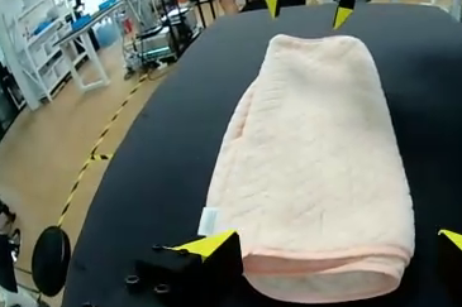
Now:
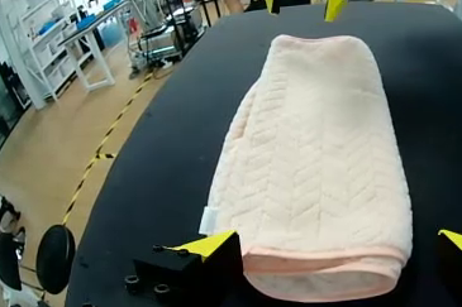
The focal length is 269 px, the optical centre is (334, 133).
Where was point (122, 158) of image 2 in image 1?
[117, 159]
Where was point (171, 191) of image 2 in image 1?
[169, 192]
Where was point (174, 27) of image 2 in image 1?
[169, 27]
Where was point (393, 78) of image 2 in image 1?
[391, 79]
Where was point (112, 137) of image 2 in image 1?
[107, 138]
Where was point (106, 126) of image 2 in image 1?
[101, 127]
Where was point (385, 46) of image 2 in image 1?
[383, 46]
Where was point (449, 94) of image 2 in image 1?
[447, 94]
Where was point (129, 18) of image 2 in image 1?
[124, 18]
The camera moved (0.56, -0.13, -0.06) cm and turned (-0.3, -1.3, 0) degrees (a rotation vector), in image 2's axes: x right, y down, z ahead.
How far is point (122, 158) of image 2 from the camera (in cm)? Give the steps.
Match in image 1: (117, 159)
Lens distortion: too large to triangulate
Estimated depth ≈ 30.4 cm
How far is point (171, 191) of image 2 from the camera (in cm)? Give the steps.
Match in image 1: (169, 192)
Lens distortion: too large to triangulate
Estimated depth ≈ 26.6 cm
